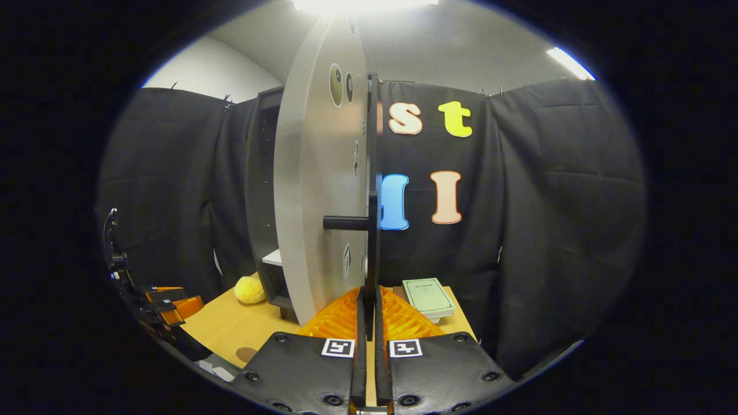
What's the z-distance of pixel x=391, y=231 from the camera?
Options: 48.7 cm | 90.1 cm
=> 90.1 cm
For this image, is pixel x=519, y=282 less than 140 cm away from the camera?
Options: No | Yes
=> Yes
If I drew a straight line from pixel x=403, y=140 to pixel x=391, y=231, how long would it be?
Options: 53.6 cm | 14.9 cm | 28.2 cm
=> 53.6 cm
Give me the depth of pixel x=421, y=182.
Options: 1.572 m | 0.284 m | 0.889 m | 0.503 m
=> 0.889 m
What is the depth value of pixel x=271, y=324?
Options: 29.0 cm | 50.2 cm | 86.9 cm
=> 50.2 cm
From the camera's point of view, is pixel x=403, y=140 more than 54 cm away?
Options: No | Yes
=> Yes
